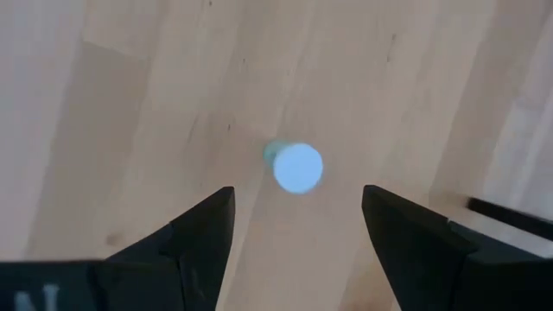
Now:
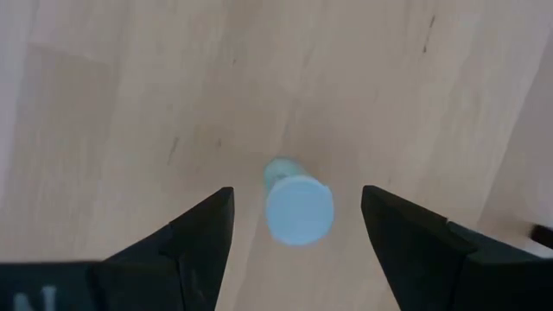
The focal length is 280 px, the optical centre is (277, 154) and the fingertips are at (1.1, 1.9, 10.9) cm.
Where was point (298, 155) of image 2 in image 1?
[291, 138]
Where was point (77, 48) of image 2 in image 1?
[118, 46]
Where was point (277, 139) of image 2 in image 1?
[275, 125]
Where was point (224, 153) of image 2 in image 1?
[232, 136]
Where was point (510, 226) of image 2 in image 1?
[451, 199]
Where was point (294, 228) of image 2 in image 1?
[295, 178]
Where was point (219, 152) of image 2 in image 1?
[228, 136]
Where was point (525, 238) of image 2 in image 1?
[465, 208]
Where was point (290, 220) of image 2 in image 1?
[293, 173]
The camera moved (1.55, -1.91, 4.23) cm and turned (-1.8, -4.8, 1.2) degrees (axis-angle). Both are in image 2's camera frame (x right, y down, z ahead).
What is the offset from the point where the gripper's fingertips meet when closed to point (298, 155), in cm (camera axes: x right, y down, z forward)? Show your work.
Same point in image 1: (291, 138)
Lens distortion: small
Without the rotation = (291, 138) rotated by (1.8, 4.8, -1.2) degrees = (314, 128)
Shift in y = 128 - 155 = -27 px
Pixels from centre = 128 - 154 = -26 px
Depth = (focal length * move down - pixels from centre * move ahead) / shift = (280 * (-1.91) - (-26) * 4.23) / (-27) = (-534.8 - (-109.98)) / (-27) = -424.82 / (-27) = 15.7 cm
Right of the camera = (x - centre x) * depth / focal length = (298 - 277) * 15.7 / 280 = 1.2 cm
Down from the camera = (y - centre y) * depth / focal length = (155 - 154) * 15.7 / 280 = 0.1 cm
Offset = (right, down, depth) - fingertips = (1.2, 0.1, 15.7) - (1.1, 1.9, 10.9) = (0.1, -1.8, 4.8) cm
Between the fingers? no
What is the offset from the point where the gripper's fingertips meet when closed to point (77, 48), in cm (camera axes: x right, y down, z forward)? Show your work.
Same point in image 1: (118, 46)
Lens distortion: small
Without the rotation = (118, 46) rotated by (1.8, 4.8, -1.2) degrees = (144, 44)
Shift in x = 144 - 77 = 67 px
Pixels from centre = 144 - 277 = -133 px
Depth = (focal length * move right - pixels from centre * move ahead) / shift = (280 * 1.55 - (-133) * 4.23) / 67 = (434 - (-562.59)) / 67 = 996.59 / 67 = 14.9 cm
Right of the camera: about -10.8 cm
Down from the camera: about -5.7 cm
Offset = (right, down, depth) - fingertips = (-10.8, -5.7, 14.9) - (1.1, 1.9, 10.9) = (-11.9, -7.6, 4.0) cm
Between the fingers? no
